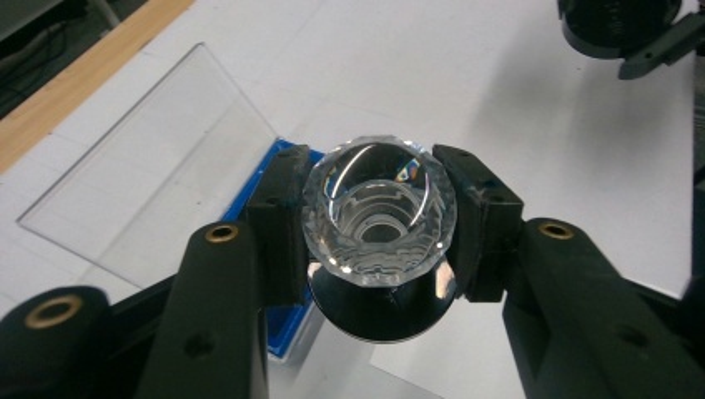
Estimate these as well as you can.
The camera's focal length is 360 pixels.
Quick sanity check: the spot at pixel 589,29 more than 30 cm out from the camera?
No
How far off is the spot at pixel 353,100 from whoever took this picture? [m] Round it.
0.31 m
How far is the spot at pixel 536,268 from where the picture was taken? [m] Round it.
0.07 m
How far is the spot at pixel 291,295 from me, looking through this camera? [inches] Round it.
3 in
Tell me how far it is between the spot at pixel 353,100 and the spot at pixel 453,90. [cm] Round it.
8 cm
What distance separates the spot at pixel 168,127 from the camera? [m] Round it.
0.22 m
